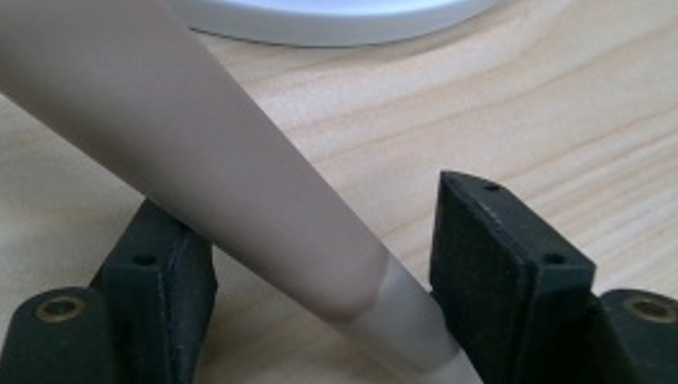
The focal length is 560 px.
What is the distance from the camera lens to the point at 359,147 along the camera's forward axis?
133 millimetres

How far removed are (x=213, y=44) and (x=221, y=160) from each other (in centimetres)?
7.0

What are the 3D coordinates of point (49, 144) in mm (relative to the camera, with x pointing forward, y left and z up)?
(108, 59, 10)

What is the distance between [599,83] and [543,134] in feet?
0.094

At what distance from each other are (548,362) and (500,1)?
0.115 m

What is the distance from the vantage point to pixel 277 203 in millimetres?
73

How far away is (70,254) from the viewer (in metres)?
0.103

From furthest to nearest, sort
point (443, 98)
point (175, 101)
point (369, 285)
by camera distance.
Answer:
point (443, 98) → point (369, 285) → point (175, 101)

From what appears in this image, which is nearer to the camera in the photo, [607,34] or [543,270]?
[543,270]

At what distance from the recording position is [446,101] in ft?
0.479

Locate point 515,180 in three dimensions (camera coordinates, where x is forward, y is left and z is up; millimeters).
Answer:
(146, -44, 3)

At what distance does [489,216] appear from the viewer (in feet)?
0.288

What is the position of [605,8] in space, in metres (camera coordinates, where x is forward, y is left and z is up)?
(0.177, -0.079, 0.055)

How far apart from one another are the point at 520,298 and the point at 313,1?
0.269ft

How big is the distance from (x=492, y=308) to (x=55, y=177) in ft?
0.279

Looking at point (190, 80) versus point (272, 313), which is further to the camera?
point (272, 313)

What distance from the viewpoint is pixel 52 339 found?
2.37 inches

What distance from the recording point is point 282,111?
12.9 centimetres

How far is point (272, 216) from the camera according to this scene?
0.239ft

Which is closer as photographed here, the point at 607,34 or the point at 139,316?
the point at 139,316

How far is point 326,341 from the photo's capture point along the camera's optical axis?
0.116m

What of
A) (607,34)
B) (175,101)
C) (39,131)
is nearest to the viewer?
(175,101)

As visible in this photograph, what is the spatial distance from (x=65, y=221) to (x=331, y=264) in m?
0.058
